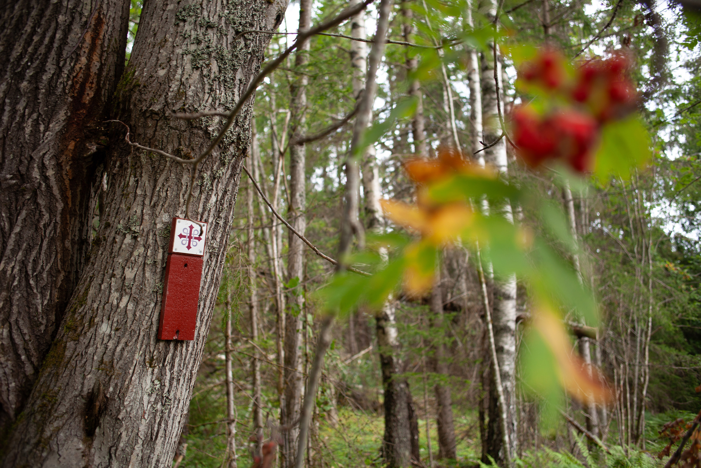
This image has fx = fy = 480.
**Question:** is the tree trunk located at 255,290 closer than 7 m to the camera
(Y/N)
**Answer:** Y

**Question:** Give me the range from the camera to the birch tree trunk located at 502,285. Answer in a sentence.
**Answer:** Its depth is about 3.71 m.

**Question:** what depth is the red wooden trail marker at
Tell me briefly.
**Answer:** 1.38 m.

**Question:** Depth to the point at 15,166, please. Answer in a sentence.
**Answer:** That's 1.33 m.

